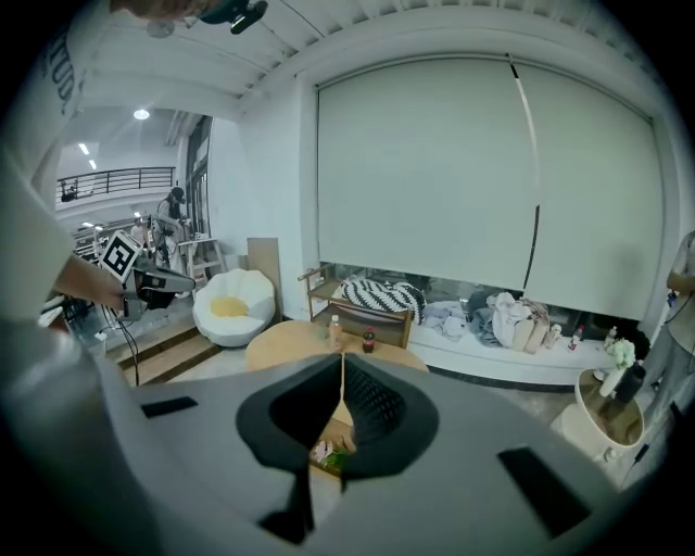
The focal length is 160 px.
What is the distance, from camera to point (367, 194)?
3.969ft

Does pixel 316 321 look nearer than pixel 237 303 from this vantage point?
Yes

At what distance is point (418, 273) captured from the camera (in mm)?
1176

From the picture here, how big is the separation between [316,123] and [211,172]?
224.8cm

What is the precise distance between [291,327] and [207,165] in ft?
10.933

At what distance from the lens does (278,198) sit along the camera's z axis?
141.5 centimetres

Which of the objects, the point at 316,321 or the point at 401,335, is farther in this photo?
the point at 316,321

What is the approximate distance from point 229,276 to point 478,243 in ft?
7.723

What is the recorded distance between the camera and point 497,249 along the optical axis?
2.805 ft

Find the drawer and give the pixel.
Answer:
[326,455]

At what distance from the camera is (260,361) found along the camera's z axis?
2.447ft

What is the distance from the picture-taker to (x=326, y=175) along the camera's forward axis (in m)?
1.339

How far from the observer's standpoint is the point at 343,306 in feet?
4.421

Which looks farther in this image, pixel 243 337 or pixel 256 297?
pixel 256 297

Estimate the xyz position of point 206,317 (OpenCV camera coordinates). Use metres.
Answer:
(-1.332, 0.421, 1.273)

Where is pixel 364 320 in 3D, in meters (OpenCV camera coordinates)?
(0.136, 0.344, 1.172)

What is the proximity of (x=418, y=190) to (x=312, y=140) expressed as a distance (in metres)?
1.063

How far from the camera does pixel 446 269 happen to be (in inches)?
42.02
